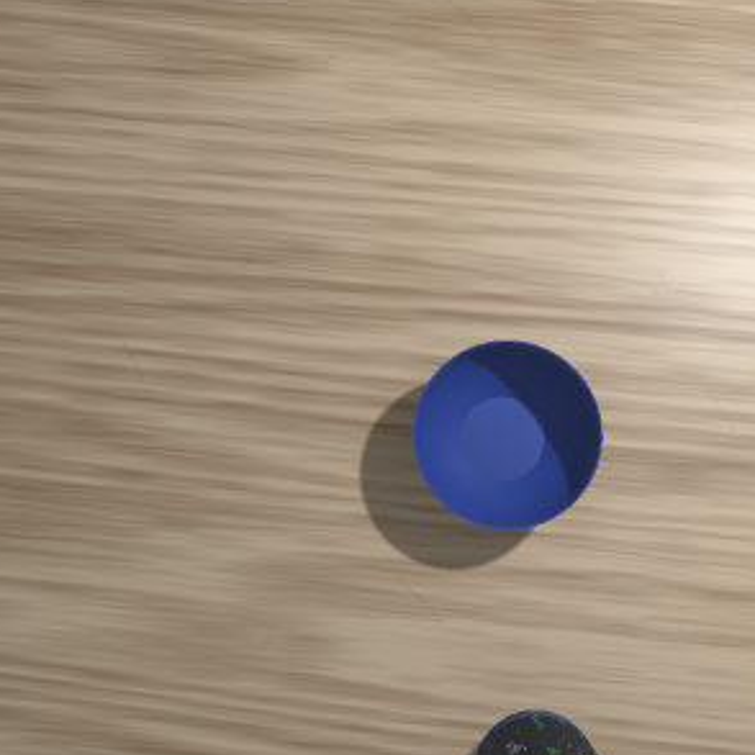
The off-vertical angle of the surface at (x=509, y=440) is 90°.
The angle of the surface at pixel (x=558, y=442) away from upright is 52°.
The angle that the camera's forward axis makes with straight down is 7°.
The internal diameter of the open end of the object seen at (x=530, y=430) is 9.7 cm.
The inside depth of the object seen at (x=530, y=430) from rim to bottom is 4.0 cm.
